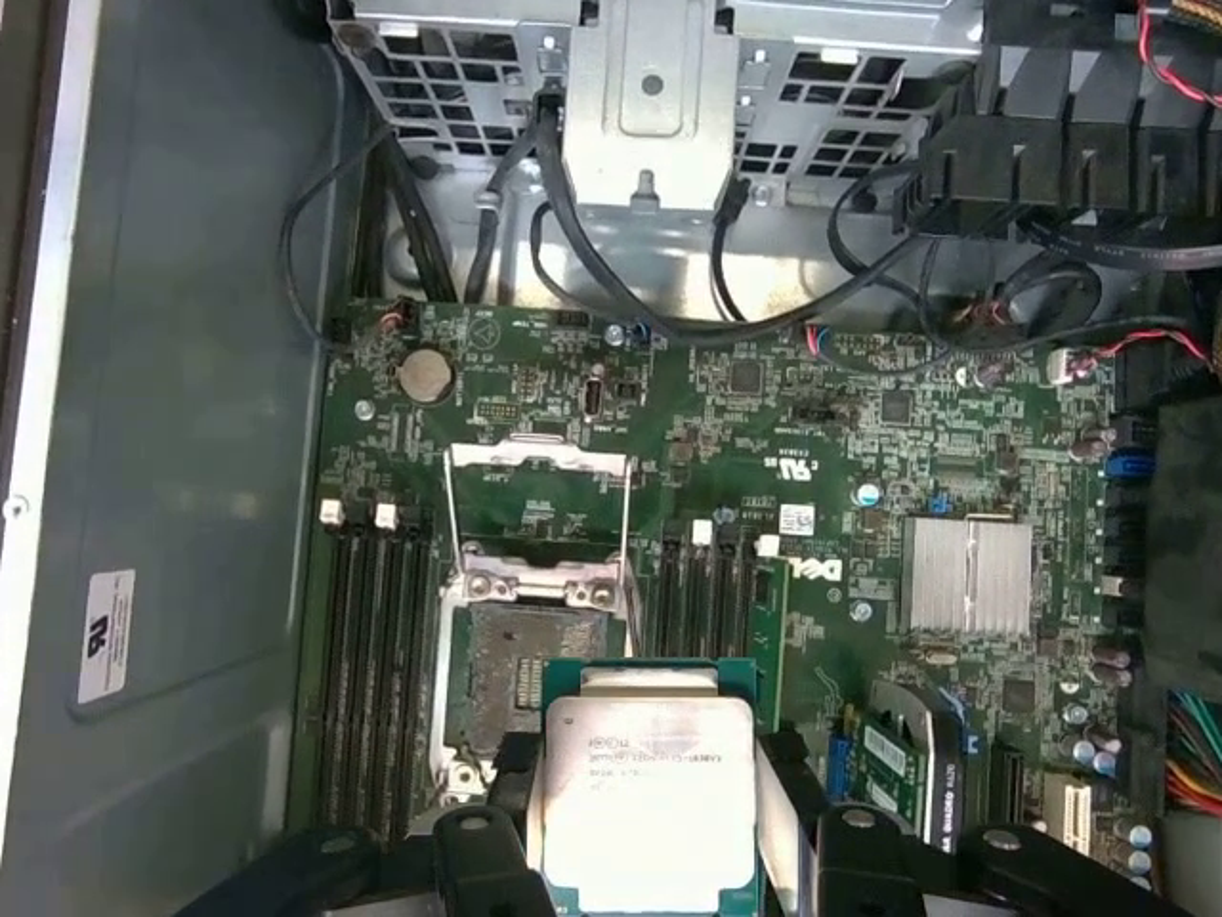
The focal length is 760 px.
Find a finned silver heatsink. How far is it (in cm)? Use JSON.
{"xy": [965, 564], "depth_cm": 27.5}
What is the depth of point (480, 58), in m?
0.238
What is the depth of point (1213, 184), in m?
0.220
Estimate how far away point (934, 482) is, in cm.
28.8
